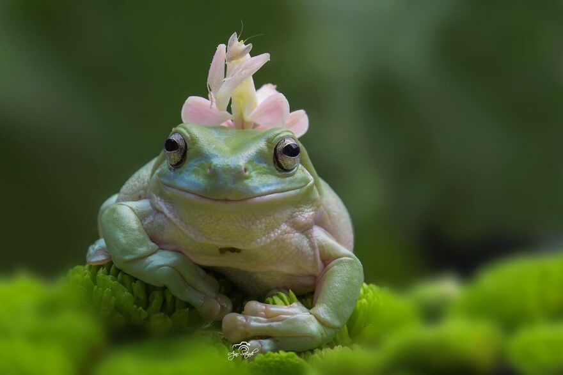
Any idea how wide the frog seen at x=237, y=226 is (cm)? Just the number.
4.7
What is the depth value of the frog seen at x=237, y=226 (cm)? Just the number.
18.3
